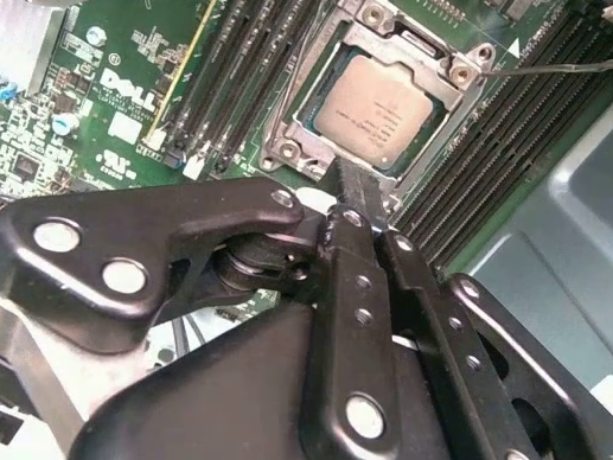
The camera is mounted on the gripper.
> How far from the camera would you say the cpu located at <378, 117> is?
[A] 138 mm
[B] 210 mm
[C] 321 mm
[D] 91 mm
[B]
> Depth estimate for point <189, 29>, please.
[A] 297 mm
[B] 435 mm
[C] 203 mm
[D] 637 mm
[C]
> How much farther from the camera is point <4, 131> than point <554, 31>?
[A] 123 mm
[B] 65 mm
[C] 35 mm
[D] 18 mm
[C]
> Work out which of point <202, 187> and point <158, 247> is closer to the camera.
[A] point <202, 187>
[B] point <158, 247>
[B]
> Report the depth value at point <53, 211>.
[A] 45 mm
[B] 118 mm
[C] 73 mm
[C]
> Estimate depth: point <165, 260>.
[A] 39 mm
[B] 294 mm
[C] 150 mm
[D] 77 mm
[D]
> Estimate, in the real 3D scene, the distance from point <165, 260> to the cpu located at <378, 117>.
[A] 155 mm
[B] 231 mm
[A]
